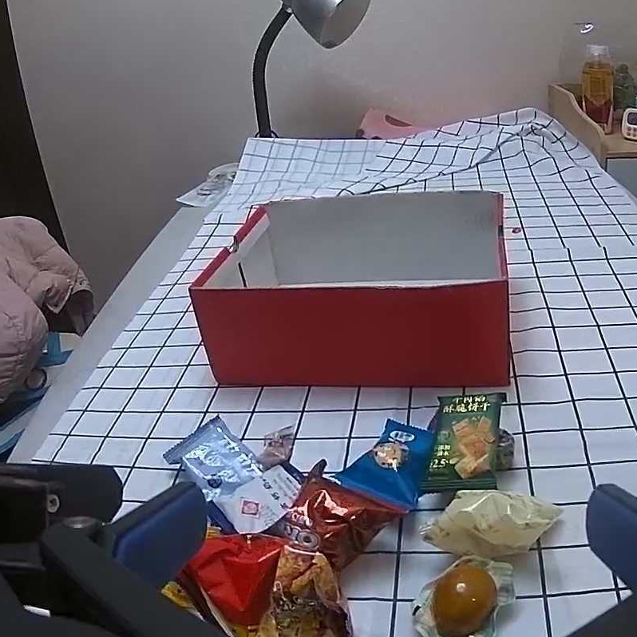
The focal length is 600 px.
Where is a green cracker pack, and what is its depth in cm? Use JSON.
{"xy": [467, 424], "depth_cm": 42.6}
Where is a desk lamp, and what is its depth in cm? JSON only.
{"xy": [330, 5], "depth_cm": 88.5}
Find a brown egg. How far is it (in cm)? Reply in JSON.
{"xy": [462, 600], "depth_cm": 31.9}
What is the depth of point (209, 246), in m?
0.859
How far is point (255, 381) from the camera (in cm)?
55.6
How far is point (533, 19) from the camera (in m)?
1.159
